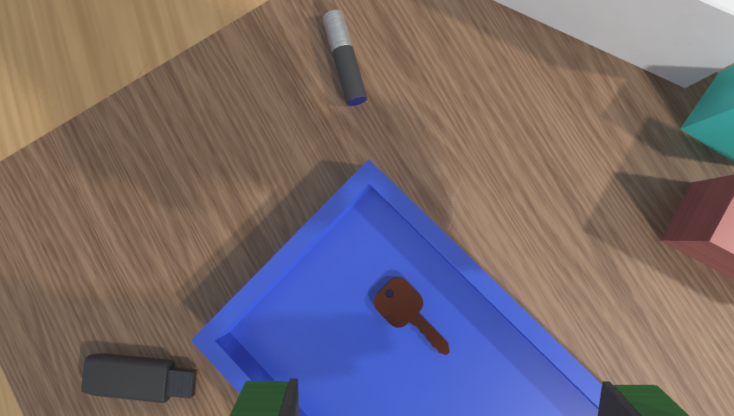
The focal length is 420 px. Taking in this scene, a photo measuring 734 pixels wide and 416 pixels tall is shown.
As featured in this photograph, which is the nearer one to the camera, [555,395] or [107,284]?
[555,395]

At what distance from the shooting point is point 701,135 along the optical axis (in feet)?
0.62

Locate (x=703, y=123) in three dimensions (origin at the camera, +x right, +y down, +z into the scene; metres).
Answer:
(0.143, -0.036, 0.180)

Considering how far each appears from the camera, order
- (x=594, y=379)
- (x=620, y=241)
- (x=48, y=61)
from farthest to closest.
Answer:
(x=48, y=61) → (x=620, y=241) → (x=594, y=379)

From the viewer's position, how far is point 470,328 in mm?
191

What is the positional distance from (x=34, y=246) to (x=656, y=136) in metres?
0.30

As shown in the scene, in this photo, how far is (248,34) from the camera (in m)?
0.21

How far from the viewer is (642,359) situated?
188 mm

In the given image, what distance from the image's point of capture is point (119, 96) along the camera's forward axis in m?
0.21

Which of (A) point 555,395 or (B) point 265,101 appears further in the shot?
(B) point 265,101

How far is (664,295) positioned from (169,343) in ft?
0.75

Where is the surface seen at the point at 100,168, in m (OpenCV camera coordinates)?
(-0.133, -0.020, 0.212)

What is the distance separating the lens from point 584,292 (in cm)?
19.2

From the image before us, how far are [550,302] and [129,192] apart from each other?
0.21 metres

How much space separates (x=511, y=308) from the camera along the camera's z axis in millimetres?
175

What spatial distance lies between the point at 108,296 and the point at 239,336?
6.9 cm

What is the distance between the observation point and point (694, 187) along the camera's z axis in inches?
7.37
